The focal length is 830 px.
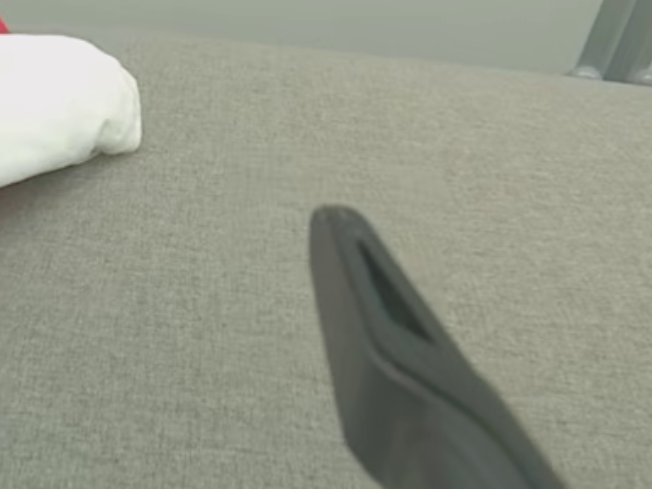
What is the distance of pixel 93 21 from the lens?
0.756 m

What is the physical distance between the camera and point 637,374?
11.69 inches

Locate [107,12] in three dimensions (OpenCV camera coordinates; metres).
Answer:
(-0.203, -0.221, 0.753)

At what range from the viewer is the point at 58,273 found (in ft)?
0.905

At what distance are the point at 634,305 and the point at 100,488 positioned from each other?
0.660 ft

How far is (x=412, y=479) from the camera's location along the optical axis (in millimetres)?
83

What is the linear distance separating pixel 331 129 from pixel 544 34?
1.640 feet

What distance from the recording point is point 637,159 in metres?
0.416

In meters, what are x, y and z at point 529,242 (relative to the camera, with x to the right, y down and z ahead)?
(0.075, -0.001, 0.343)

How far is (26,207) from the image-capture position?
0.984 ft

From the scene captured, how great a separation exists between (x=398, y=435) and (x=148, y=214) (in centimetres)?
23.8

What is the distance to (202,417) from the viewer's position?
0.245 m

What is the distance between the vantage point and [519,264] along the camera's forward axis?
329 millimetres

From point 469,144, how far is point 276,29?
0.431m

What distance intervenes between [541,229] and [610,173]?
0.069 m

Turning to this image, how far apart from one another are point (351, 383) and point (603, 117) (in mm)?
398

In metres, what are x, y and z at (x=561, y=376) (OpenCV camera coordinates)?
(0.072, 0.041, 0.289)

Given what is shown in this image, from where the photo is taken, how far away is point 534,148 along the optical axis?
1.340ft
